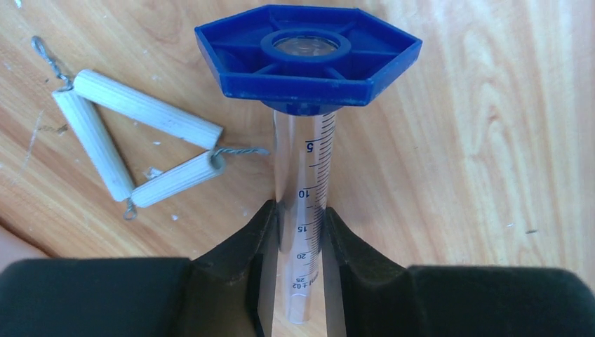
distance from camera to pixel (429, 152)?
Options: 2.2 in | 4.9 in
4.9 in
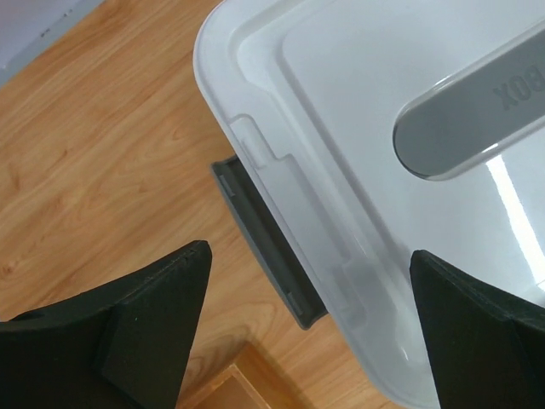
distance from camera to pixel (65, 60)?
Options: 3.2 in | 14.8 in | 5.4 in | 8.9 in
14.8 in
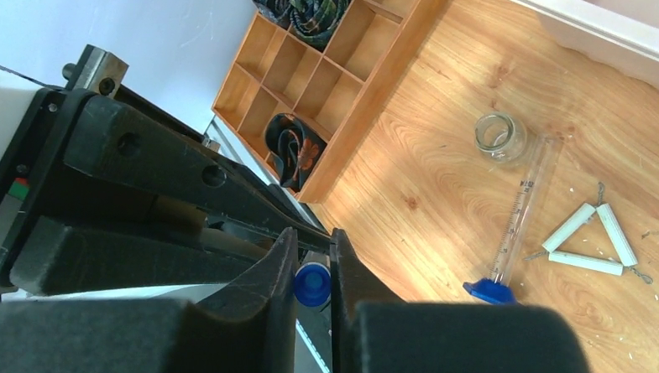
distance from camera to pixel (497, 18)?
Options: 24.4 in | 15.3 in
15.3 in
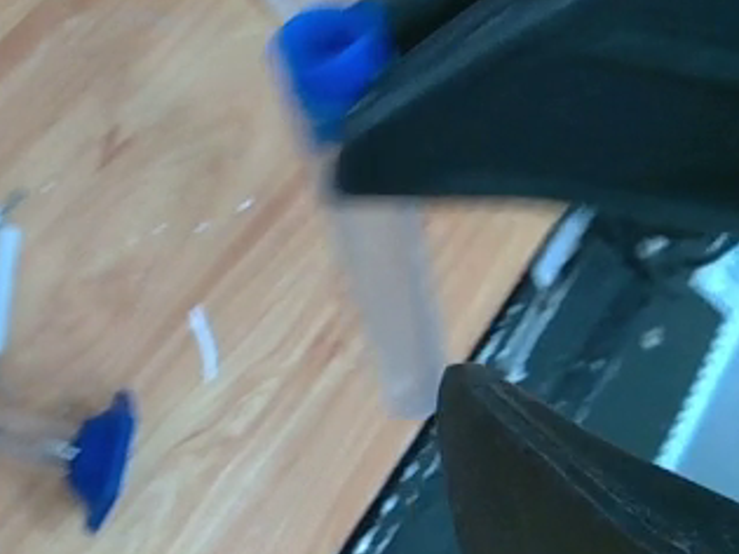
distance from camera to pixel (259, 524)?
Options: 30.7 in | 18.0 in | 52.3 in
18.0 in
